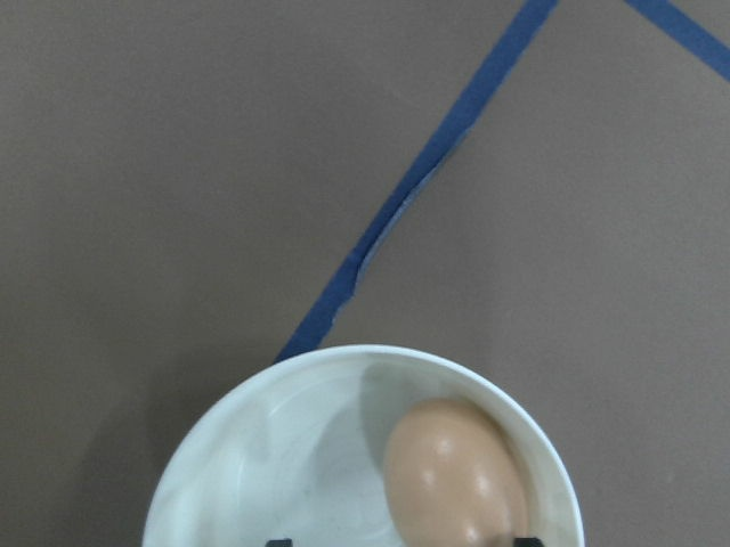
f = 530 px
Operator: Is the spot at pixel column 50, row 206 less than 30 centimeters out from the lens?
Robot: Yes
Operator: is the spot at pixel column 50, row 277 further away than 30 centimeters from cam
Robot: No
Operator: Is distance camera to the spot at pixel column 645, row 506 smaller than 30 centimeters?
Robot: Yes
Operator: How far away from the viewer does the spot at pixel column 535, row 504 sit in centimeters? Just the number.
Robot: 17.4
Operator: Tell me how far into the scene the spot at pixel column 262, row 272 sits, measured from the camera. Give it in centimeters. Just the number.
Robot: 19.1
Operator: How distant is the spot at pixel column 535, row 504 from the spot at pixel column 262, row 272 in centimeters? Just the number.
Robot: 12.1
